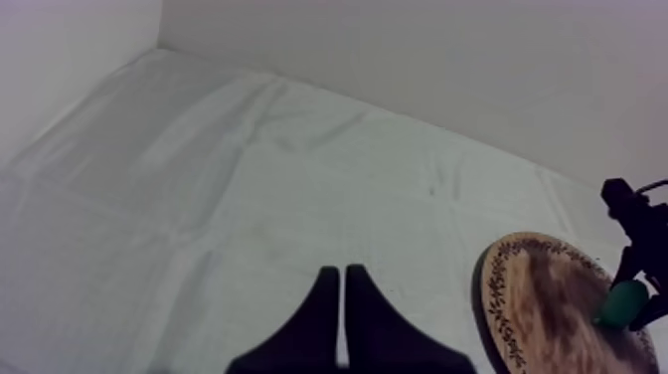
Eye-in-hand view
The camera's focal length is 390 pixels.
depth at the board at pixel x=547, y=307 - 39 centimeters
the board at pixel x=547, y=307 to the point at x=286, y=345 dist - 43 centimeters
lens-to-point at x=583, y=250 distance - 53 centimeters
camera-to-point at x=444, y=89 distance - 66 centimeters
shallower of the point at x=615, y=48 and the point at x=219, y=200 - the point at x=219, y=200
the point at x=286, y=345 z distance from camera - 7 centimeters
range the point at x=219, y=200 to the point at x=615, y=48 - 76 centimeters
